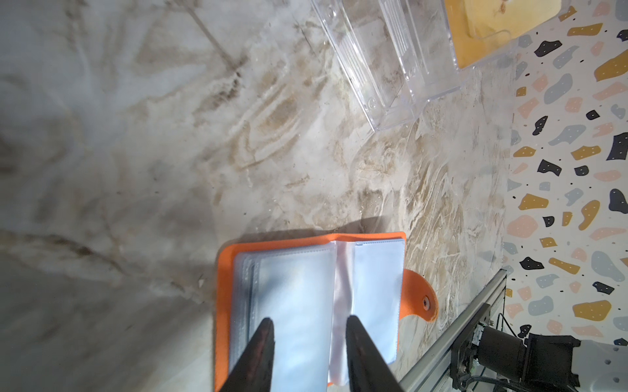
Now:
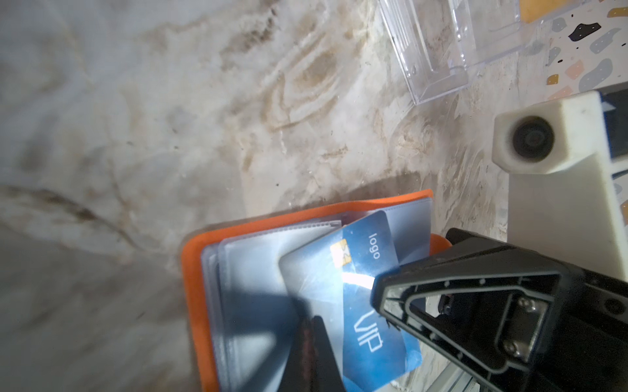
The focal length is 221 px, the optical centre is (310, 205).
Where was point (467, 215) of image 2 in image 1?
[433, 223]
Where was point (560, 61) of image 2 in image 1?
[527, 74]
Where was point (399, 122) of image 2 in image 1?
[359, 149]
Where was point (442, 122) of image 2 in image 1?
[403, 144]
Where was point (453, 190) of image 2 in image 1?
[417, 203]
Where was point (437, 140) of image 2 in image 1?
[399, 160]
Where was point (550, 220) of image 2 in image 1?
moved
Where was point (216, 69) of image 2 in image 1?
[189, 126]
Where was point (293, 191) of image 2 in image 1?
[259, 218]
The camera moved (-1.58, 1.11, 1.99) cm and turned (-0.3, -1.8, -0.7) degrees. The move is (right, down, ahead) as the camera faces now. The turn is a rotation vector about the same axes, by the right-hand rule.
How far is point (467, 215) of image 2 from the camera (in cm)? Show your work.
In image 1: (433, 223)
Lens distortion: small
Corrected for the turn = (433, 223) rotated by (0.3, 1.8, 0.7) degrees = (442, 224)
Disparity in x = 442 - 467 = -25 px
Pixels from centre = 442 - 310 = 132 px
Depth = (focal length * move right - pixels from centre * move ahead) / disparity = (221 * (-1.58) - 132 * 1.99) / (-25) = (-349.18 - 262.68) / (-25) = -611.86 / (-25) = 24.5 cm
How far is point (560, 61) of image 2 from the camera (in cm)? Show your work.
In image 1: (527, 74)
Lens distortion: small, but non-square pixels can throw off triangulation
Depth: about 51.8 cm
